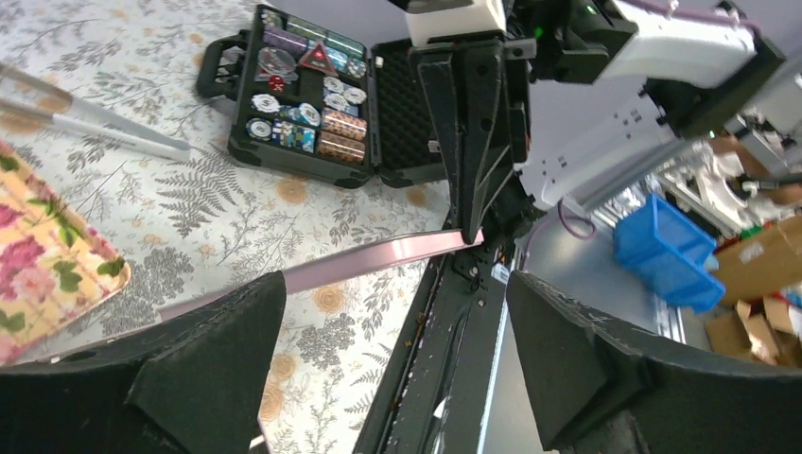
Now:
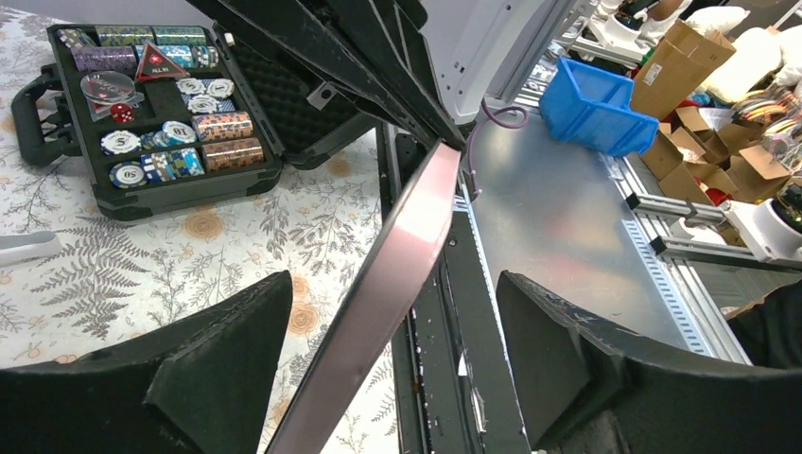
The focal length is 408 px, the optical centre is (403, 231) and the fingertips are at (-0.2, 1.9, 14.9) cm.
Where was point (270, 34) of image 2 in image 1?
[412, 71]
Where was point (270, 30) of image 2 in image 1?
[413, 69]
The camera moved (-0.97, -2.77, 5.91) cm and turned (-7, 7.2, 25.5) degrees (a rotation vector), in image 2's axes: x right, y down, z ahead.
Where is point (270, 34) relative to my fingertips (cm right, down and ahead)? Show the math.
Same point in image 1: (412, 71)
Lens distortion: too large to triangulate
Depth by eye ≈ 16.2 cm
Right of the camera = (x − centre x) × depth ÷ focal length = (270 − 403) × 16.2 ÷ 408 = -5.3 cm
Down from the camera = (y − centre y) × depth ÷ focal length = (34 − 231) × 16.2 ÷ 408 = -7.8 cm
From the fingertips = (right, down, depth) − fingertips = (-5.3, -7.8, 16.2) − (-0.2, 1.9, 14.9) = (-5.1, -9.7, 1.3) cm
Between the fingers? no
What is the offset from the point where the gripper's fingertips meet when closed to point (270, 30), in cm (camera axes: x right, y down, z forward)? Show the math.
Same point in image 1: (413, 69)
Lens distortion: small
Without the rotation = (413, 69) rotated by (7, -7.2, -25.5) degrees = (275, 31)
Disparity in x = 275 − 270 = 5 px, too small to triangulate
Depth by eye ≈ 16.1 cm
Right of the camera = (x − centre x) × depth ÷ focal length = (270 − 403) × 16.1 ÷ 408 = -5.2 cm
Down from the camera = (y − centre y) × depth ÷ focal length = (30 − 231) × 16.1 ÷ 408 = -7.9 cm
From the fingertips = (right, down, depth) − fingertips = (-5.2, -7.9, 16.1) − (-0.2, 1.9, 14.9) = (-5.0, -9.8, 1.2) cm
Between the fingers? no
